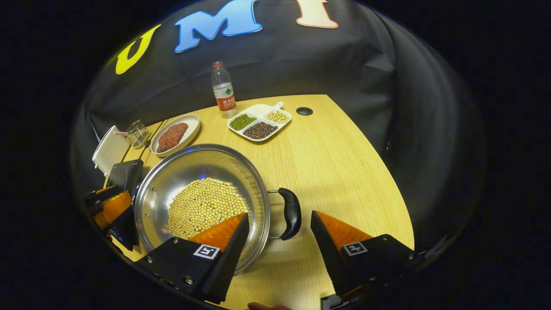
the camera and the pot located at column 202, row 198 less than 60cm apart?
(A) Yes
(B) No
A
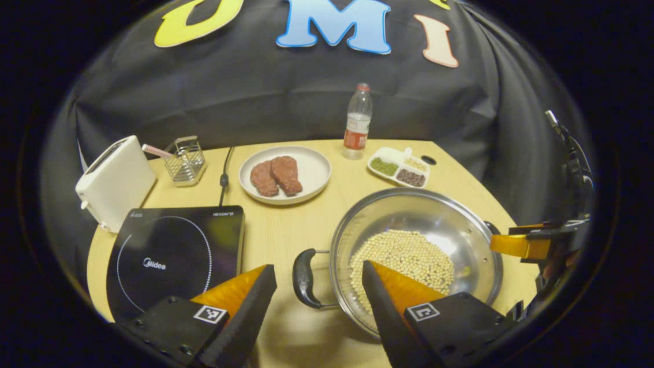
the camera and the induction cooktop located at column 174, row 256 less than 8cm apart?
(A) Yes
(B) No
B
